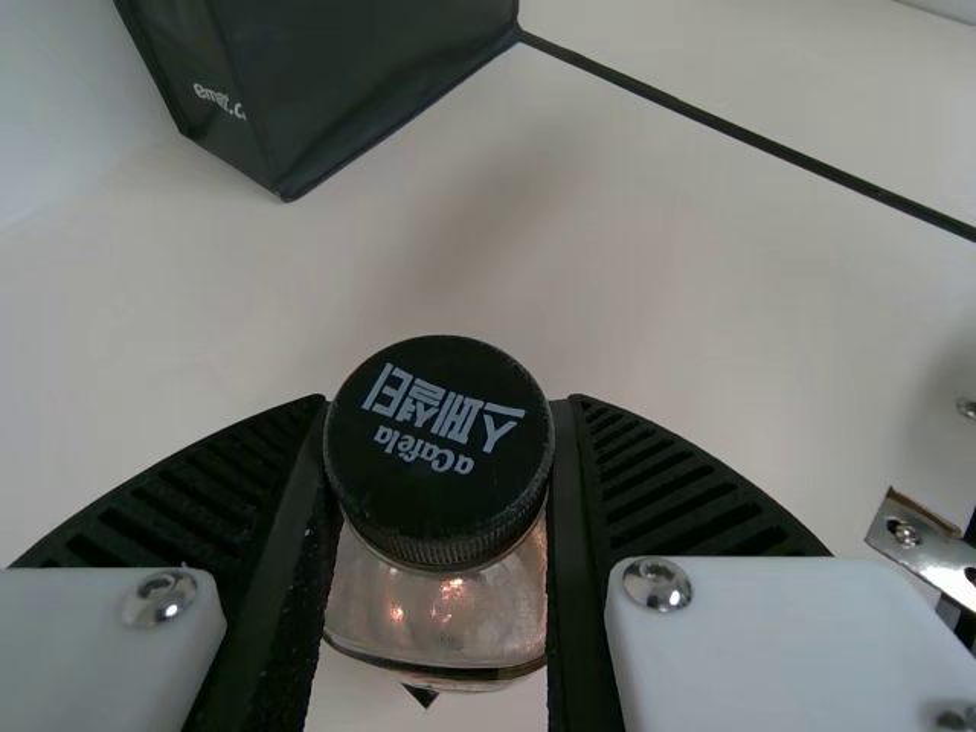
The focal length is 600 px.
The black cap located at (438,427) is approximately 39 millimeters in width.
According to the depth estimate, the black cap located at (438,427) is 104 millimeters from the camera.
